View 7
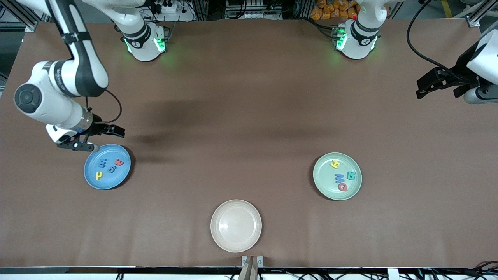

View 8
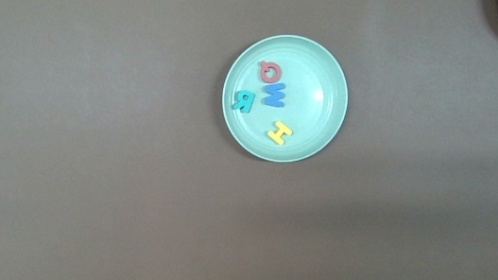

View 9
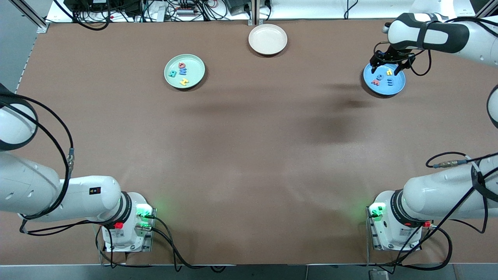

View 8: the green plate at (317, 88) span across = 7.9 inches
